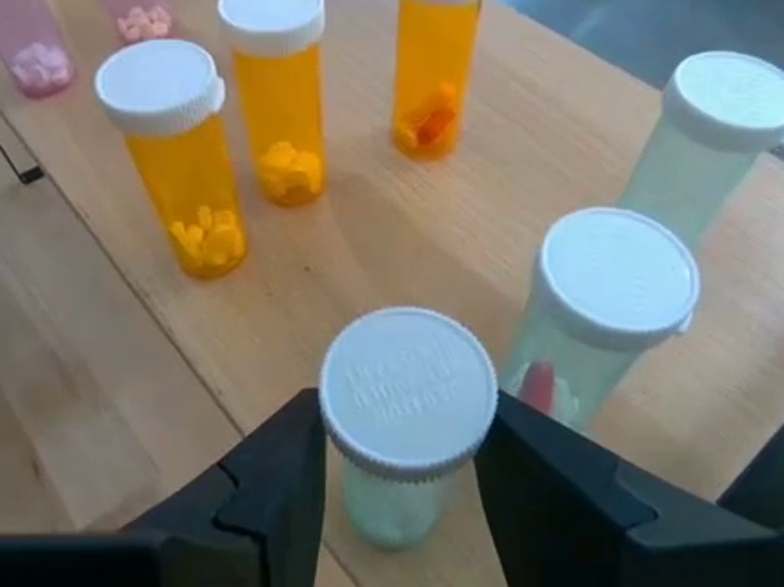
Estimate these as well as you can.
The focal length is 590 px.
Operator: Tell me whether the ribbed matt white plastic cap @ x=733, y=99 is left or right of the end effector.
Robot: right
Operator: Advance the TCP 2 centimeters along its approach direction: would it remain short of the ribbed matt white plastic cap @ x=733, y=99?
Robot: yes
Operator: Measure the sideways offset of the yellow bottle @ x=160, y=82 from the jaws.
Robot: left: 5.2 centimeters
Operator: Would the hand remain short of the yellow bottle @ x=160, y=82 following a 2 centimeters forward move along its axis?
Robot: yes
